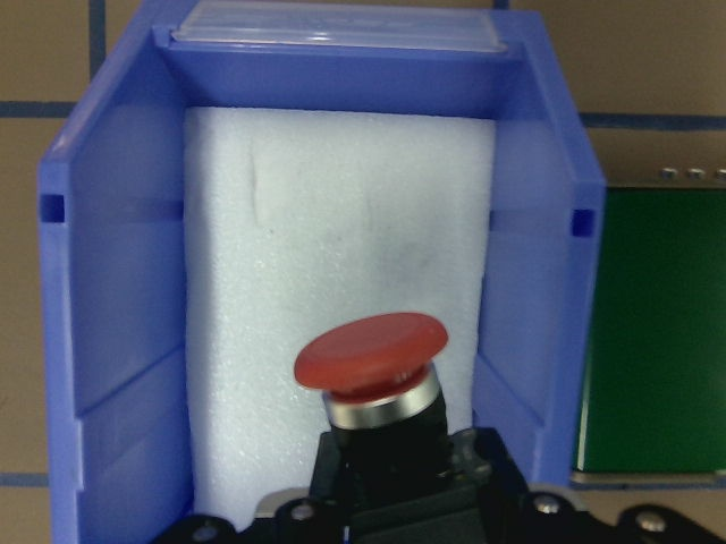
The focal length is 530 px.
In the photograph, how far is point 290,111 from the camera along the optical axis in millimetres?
293

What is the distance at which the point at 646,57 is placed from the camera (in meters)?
0.317

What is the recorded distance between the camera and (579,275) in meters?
0.192

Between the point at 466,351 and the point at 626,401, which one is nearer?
the point at 626,401

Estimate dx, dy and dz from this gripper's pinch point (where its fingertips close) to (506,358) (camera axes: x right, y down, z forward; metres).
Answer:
(0.056, -0.016, 0.096)

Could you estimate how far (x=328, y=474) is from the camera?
130 millimetres

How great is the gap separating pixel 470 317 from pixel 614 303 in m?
0.076

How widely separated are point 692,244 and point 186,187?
0.269m

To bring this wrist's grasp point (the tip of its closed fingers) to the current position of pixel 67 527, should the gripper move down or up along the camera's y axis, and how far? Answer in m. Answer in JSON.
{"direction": "down", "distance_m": 0.039}

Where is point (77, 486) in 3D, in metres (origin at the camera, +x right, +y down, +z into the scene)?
(-0.110, 0.081, 0.200)

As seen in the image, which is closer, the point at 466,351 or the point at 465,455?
the point at 465,455

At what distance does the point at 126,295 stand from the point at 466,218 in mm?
181

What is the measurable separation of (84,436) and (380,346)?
13.6cm

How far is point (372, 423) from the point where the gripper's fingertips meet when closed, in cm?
3.4

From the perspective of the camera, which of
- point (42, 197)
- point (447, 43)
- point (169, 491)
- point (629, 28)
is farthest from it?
point (629, 28)

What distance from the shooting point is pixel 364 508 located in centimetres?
12.7

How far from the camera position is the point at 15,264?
320mm

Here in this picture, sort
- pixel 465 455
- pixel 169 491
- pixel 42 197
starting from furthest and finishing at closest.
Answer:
pixel 169 491, pixel 42 197, pixel 465 455

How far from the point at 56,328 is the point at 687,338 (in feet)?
0.951

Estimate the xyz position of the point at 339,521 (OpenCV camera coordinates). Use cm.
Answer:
(-0.6, 5.5, 11.7)

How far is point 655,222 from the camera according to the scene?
26.0 cm

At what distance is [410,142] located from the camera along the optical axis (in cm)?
29.4

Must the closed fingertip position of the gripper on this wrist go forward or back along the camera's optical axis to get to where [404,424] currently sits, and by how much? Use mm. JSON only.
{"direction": "back", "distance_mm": 26}

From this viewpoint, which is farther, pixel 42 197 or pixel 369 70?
pixel 369 70

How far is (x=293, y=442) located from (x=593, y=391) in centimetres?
16.7

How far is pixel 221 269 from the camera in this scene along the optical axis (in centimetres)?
29.6

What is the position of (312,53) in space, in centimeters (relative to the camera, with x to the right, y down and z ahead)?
(-2.6, -10.7, 25.5)
